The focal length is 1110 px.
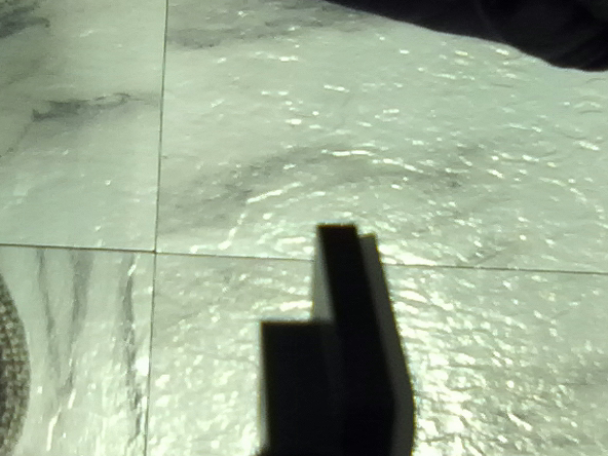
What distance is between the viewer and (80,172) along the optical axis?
0.959ft

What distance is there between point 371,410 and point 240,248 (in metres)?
0.204

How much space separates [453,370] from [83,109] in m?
0.134

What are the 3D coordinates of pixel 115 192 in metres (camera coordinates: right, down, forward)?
(-0.051, -0.009, 0.296)

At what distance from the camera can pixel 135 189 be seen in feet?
0.977

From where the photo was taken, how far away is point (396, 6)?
0.306 metres

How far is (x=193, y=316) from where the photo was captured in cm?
30.4

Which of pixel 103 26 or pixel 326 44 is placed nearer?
pixel 103 26

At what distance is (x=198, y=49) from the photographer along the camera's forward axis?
30.4 centimetres

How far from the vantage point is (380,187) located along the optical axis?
0.325 meters

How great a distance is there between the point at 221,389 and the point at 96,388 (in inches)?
1.40

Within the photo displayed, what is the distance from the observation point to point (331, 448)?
0.108 meters

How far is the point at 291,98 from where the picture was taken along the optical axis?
12.38 inches

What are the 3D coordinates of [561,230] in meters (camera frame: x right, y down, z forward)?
(0.078, 0.001, 0.347)

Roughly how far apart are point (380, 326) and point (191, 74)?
0.195m

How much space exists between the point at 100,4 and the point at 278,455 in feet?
0.695

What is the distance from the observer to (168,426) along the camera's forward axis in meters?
0.301

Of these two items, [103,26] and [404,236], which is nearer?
[103,26]

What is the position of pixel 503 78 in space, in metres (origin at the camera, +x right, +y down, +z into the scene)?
(0.059, -0.044, 0.340)

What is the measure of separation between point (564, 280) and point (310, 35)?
0.110 metres
